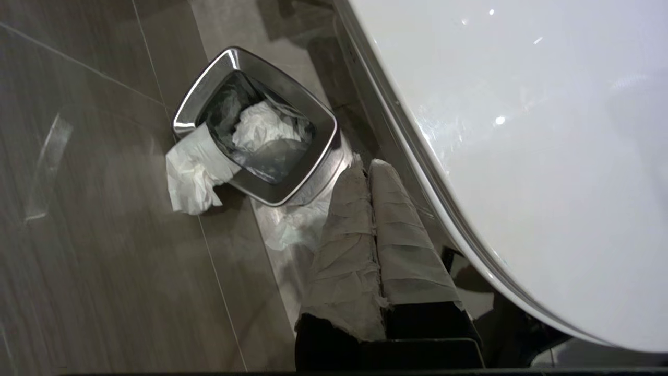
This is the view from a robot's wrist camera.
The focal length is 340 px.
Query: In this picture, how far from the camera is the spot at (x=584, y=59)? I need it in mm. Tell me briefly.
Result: The depth at the spot at (x=584, y=59) is 331 mm.
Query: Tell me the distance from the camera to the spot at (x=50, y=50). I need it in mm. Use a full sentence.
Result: The z-distance from the camera to the spot at (x=50, y=50) is 358 mm.
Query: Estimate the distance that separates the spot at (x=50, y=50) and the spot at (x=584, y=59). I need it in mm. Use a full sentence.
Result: The spot at (x=50, y=50) and the spot at (x=584, y=59) sit about 549 mm from each other.
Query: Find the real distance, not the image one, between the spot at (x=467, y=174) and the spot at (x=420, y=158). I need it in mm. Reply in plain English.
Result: Straight-line distance, the spot at (x=467, y=174) to the spot at (x=420, y=158): 50 mm.
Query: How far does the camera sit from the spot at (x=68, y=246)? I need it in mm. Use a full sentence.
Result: The spot at (x=68, y=246) has a depth from the camera of 293 mm.
